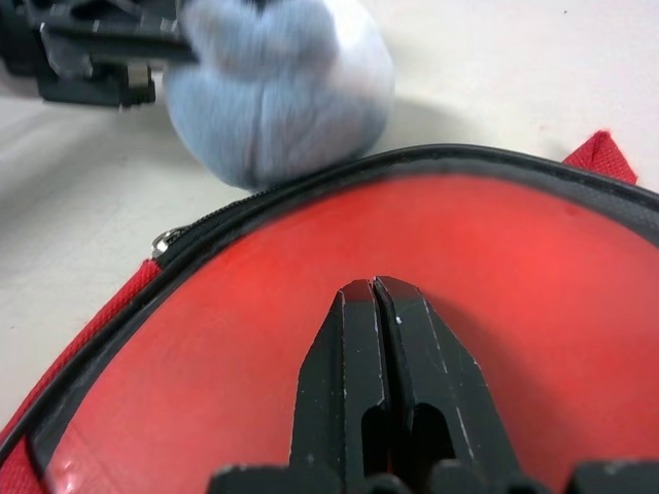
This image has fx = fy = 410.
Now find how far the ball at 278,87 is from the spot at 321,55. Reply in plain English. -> The distance of the spot at 321,55 from the ball at 278,87 is about 15 millimeters.
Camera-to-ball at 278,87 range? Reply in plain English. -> In this image, the depth of the ball at 278,87 is roughly 114 millimeters.
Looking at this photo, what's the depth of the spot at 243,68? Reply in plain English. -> The depth of the spot at 243,68 is 109 millimeters.
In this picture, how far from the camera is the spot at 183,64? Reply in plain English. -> The spot at 183,64 is at a depth of 114 millimeters.
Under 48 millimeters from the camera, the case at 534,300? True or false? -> False
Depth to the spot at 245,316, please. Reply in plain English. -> The picture puts the spot at 245,316 at a depth of 113 millimeters.
